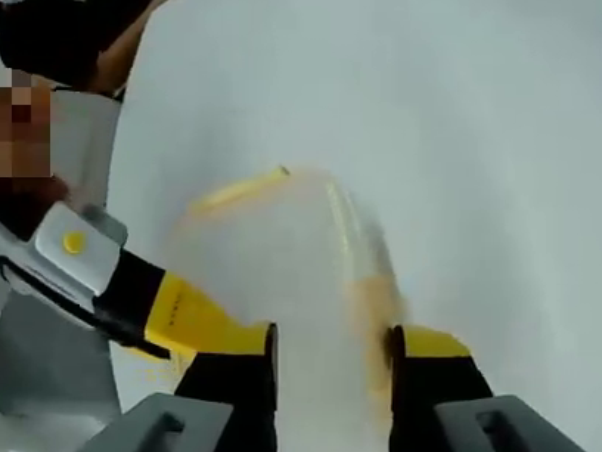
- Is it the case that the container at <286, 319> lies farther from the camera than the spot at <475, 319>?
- Yes.
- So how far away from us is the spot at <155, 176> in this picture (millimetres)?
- 308 mm.
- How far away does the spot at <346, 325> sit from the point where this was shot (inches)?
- 7.6 in.
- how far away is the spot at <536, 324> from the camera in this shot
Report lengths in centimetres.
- 14.1 cm.
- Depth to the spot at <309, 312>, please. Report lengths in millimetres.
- 205 mm.
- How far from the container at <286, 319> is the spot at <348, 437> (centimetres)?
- 9.5 cm.
